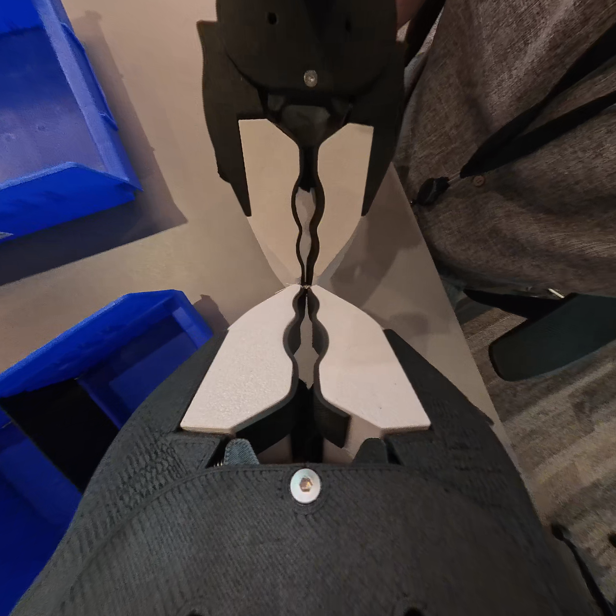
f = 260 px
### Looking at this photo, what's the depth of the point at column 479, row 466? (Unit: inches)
2.2

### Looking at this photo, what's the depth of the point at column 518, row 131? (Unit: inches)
8.5

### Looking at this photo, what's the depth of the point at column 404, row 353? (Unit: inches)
3.3

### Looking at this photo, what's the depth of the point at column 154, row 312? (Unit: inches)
10.0

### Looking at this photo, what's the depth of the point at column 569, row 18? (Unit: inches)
6.5

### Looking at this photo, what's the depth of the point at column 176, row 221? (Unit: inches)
11.4

